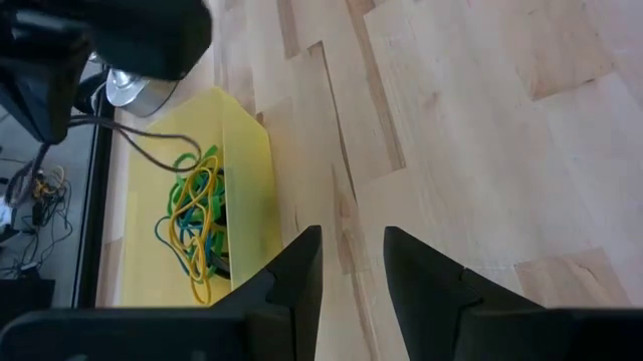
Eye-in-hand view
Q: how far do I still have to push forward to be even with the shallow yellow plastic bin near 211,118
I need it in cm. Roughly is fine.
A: 21 cm along the approach axis.
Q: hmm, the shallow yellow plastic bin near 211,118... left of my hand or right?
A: Going by the photo, left.
